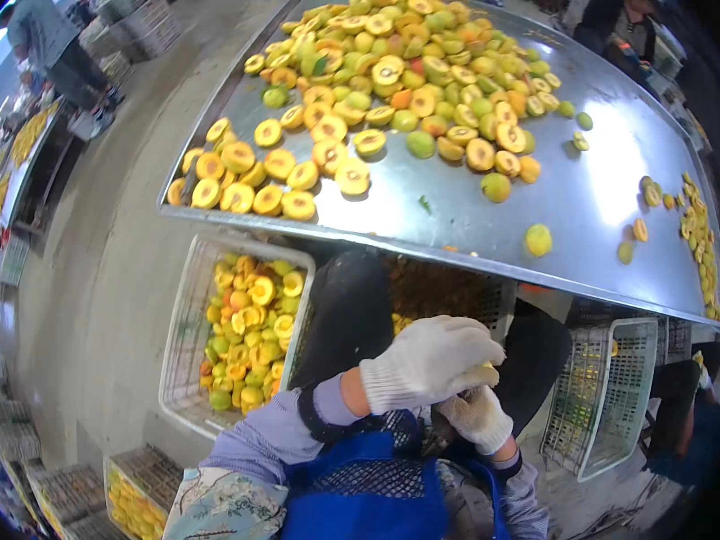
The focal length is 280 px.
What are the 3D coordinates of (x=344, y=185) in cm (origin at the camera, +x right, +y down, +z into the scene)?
(-2.7, -15.2, 47.9)

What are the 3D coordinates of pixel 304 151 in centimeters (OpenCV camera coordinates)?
(-11.4, -24.7, 53.1)

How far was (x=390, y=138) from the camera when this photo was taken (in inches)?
20.80

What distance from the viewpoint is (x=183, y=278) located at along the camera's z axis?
24.20 inches

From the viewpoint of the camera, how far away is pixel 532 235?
1.486 feet

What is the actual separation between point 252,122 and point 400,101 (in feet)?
1.135

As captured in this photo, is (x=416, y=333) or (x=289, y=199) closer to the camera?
(x=416, y=333)

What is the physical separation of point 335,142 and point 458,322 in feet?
1.270

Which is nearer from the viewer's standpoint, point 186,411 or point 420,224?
point 420,224

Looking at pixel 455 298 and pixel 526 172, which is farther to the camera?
pixel 455 298

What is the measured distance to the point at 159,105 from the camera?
3.580 feet

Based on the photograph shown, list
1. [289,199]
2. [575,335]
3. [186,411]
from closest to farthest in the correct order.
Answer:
[289,199]
[186,411]
[575,335]

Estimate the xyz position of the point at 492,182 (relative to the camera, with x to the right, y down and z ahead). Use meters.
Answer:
(0.258, -0.166, 0.473)

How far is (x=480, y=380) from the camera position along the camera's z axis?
23.9 cm

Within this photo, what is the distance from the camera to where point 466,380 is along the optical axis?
23.9cm

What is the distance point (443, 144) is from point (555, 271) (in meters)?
0.341

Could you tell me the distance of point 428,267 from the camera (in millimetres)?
754

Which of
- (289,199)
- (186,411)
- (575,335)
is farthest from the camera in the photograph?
(575,335)

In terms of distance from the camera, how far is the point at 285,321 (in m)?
0.703

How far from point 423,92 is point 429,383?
554 millimetres

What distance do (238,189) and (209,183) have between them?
59mm

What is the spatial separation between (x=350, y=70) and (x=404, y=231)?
378 millimetres

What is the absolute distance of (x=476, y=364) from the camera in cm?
23.4
